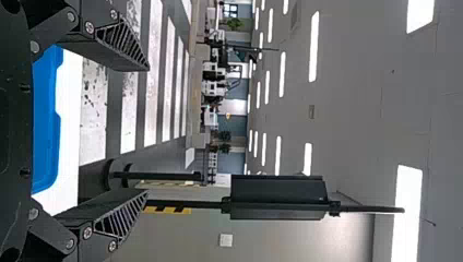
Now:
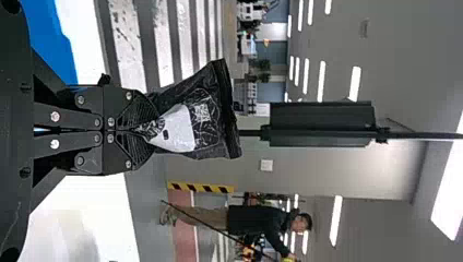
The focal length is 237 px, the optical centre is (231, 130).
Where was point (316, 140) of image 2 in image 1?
[275, 213]
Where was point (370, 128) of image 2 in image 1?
[323, 201]
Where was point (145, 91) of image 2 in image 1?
[104, 156]
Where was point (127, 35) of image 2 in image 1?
[94, 102]
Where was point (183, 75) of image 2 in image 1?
[145, 143]
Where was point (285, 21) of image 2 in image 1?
[245, 98]
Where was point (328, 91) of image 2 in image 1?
[284, 164]
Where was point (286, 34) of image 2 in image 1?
[246, 110]
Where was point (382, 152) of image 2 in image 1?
[335, 225]
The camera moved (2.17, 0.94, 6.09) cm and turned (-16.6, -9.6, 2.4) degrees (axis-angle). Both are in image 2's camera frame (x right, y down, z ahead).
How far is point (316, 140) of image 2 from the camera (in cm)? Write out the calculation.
In image 1: (275, 213)
Lens distortion: small
With the camera's turn undone = (275, 213) rotated by (16.6, 9.6, -2.4) degrees = (316, 140)
Shift in x = 316 - 316 = 0 px, too small to triangulate
Estimated depth ≈ 173.3 cm
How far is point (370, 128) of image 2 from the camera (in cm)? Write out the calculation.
In image 1: (323, 201)
Lens distortion: small
With the camera's turn undone = (323, 201) rotated by (16.6, 9.6, -2.4) degrees = (369, 128)
Shift in x = 369 - 370 = -1 px, too small to triangulate
Estimated depth ≈ 160.7 cm
